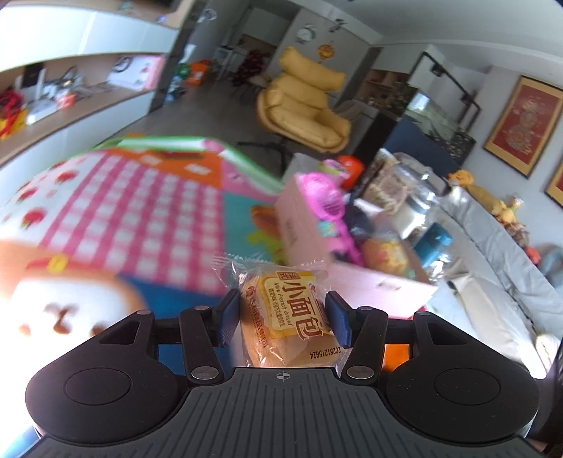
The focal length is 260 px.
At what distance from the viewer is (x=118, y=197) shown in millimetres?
257

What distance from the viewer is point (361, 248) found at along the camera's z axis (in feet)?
1.177

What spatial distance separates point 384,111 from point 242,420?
8.718 feet

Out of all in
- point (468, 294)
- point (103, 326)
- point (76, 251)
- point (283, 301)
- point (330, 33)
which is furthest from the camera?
point (330, 33)

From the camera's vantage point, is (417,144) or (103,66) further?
(417,144)

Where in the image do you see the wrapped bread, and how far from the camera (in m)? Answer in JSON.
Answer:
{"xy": [287, 313], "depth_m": 0.123}

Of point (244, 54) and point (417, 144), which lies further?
point (244, 54)

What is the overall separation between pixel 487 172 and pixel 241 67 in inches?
138.75

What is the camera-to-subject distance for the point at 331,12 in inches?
148.94

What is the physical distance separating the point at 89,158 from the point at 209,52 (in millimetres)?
4811

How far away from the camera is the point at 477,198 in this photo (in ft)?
6.072

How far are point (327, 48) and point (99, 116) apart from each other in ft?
16.175

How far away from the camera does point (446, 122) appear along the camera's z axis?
207.7cm

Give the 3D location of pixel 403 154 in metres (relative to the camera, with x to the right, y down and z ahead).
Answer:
(1.027, -0.665, 2.023)

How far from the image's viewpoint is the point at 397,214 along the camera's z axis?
63.7 centimetres

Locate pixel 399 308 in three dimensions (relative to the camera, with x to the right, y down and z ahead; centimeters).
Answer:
(15.5, 10.1, 31.8)

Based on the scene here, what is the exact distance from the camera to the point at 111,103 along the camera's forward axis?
1113 millimetres

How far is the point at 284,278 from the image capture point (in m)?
0.138
